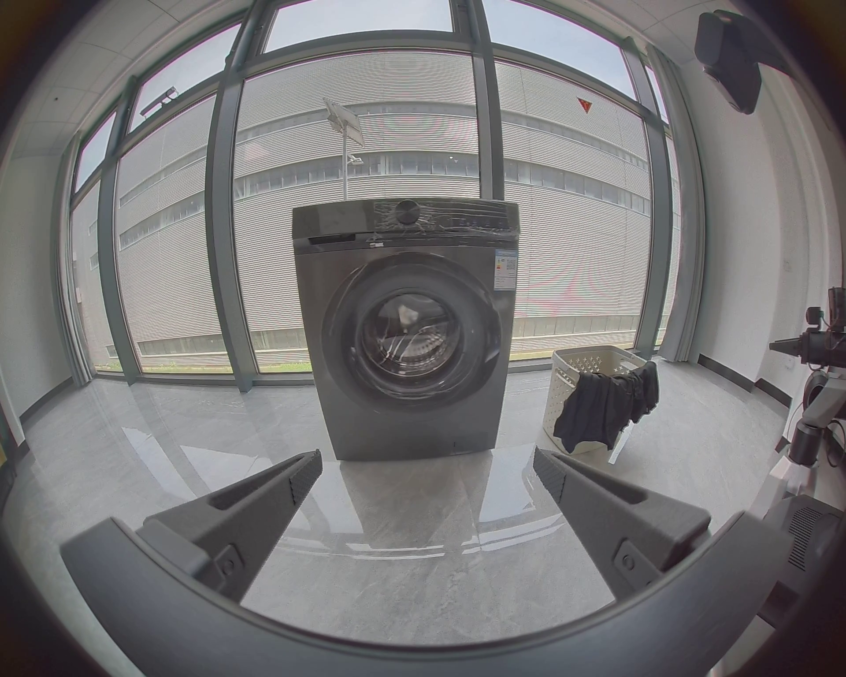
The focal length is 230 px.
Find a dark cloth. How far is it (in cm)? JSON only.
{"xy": [600, 407], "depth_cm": 58.3}
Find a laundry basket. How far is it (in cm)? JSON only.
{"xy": [609, 360], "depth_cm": 83.8}
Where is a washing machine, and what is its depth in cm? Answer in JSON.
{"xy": [406, 285], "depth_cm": 56.5}
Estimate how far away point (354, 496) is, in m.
0.622
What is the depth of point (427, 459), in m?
0.768
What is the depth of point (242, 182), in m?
0.921
